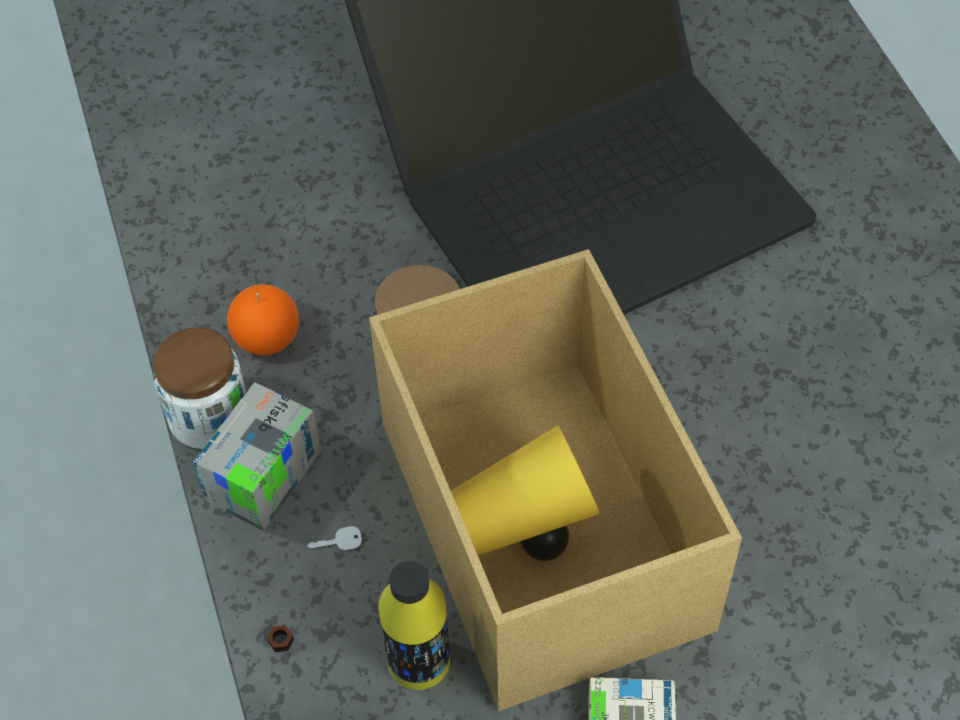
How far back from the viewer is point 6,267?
8.292ft

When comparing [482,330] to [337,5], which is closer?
[482,330]

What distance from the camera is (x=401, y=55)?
153.1cm

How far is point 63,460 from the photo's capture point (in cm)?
232.0

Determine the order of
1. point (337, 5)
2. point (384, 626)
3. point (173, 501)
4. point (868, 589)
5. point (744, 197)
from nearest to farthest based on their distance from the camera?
point (384, 626) < point (868, 589) < point (744, 197) < point (337, 5) < point (173, 501)

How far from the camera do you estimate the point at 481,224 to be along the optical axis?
1.561m

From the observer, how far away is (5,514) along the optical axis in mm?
2270

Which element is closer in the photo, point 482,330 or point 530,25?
point 482,330

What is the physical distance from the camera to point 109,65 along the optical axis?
1.714 metres

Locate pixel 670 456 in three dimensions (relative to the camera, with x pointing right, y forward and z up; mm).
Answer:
(156, 1273, -79)

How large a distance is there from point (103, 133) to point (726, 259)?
0.672 meters

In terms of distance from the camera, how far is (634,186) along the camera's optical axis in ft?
5.202

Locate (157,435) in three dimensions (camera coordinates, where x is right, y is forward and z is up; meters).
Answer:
(-0.487, 2.341, -0.114)

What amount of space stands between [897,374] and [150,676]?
115.0 cm

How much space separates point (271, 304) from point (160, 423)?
3.151 feet

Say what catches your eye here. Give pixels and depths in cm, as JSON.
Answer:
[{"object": "jar", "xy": [197, 383], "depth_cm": 135.7}, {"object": "key", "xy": [342, 540], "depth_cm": 137.4}]

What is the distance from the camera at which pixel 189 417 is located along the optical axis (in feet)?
4.534

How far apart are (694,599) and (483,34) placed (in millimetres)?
629
